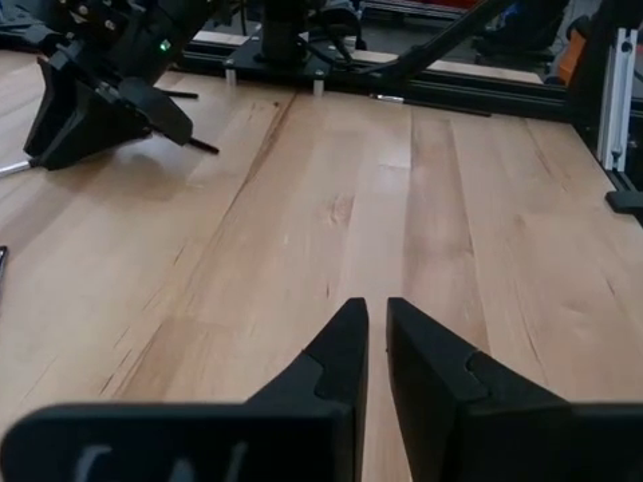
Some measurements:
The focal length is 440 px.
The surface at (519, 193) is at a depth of 37.7 cm.
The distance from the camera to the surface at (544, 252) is 31.5 cm.
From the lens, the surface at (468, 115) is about 50.2 cm away.
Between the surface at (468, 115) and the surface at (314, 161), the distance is 22.1 cm.
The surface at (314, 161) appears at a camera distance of 39.5 cm.
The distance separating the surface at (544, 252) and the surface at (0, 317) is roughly 35.0 cm.
